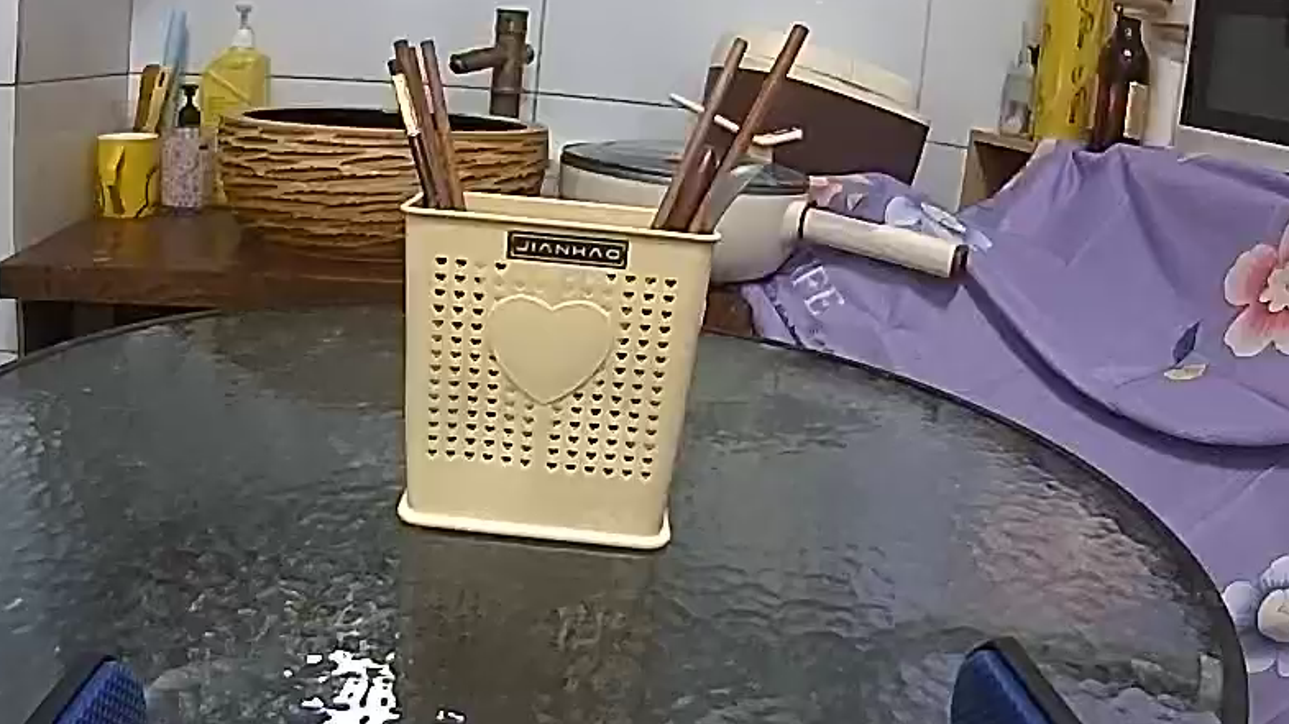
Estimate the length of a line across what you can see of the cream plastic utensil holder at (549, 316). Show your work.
Actual span ≈ 13.0 cm
Edge pixels: (406, 354), (687, 383)
Apparent span = √((687 - 406)² + (383 - 354)²) = 282 px
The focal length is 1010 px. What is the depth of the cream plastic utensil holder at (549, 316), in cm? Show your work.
Distance from the camera = focal length · actual span / apparent span = 1010 · 13.0 / 282 = 46.6 cm
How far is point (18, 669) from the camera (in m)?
0.334
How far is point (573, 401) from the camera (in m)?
0.465
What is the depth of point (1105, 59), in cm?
117.0
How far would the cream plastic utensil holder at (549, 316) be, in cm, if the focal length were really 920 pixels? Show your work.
Distance from the camera = focal length · actual span / apparent span = 920 · 13.0 / 282 = 42.4 cm
